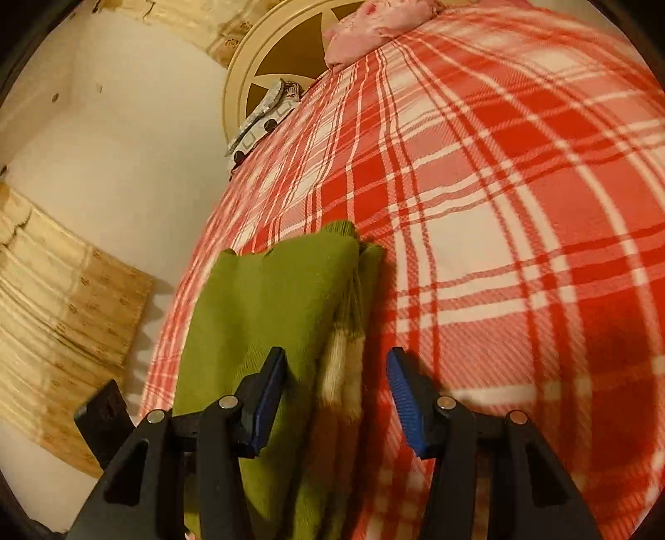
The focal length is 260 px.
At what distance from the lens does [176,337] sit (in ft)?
1.767

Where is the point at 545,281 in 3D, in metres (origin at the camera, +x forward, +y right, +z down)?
(0.081, 0.088, -0.002)

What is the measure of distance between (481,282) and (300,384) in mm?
97

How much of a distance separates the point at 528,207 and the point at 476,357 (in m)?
0.080

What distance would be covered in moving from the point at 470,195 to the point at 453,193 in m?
0.013

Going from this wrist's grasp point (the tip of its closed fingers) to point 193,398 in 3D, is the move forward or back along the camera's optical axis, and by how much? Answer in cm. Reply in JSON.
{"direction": "forward", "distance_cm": 4.7}

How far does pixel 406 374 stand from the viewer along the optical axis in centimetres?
9.1

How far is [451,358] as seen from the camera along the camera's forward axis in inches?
3.94

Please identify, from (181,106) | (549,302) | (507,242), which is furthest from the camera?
(181,106)

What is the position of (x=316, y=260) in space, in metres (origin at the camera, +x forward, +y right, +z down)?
(0.147, -0.010, -0.015)

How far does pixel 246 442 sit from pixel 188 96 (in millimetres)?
2044

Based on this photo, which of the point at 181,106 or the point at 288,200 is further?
the point at 181,106

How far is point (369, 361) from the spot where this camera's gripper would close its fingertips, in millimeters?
18

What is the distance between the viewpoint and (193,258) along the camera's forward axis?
88.4 centimetres

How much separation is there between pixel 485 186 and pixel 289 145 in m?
0.549

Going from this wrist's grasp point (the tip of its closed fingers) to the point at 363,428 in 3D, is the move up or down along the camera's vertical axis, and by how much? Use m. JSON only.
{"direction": "down", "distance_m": 0.034}

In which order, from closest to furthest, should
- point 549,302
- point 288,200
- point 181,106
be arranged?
point 549,302
point 288,200
point 181,106

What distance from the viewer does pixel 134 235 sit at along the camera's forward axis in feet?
4.712

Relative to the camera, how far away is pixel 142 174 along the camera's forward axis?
1.530m

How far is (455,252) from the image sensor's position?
0.400 ft

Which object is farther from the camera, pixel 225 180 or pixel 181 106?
pixel 225 180

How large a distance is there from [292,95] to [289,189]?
1151mm

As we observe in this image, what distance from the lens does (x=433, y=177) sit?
0.156 m

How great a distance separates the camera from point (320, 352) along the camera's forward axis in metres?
0.123

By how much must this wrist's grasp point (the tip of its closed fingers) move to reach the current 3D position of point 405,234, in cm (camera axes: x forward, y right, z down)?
(2.5, 4.3, -6.9)

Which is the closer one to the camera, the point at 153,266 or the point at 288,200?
the point at 288,200

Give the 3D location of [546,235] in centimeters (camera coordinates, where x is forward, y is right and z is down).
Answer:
(8.6, 9.7, -2.4)
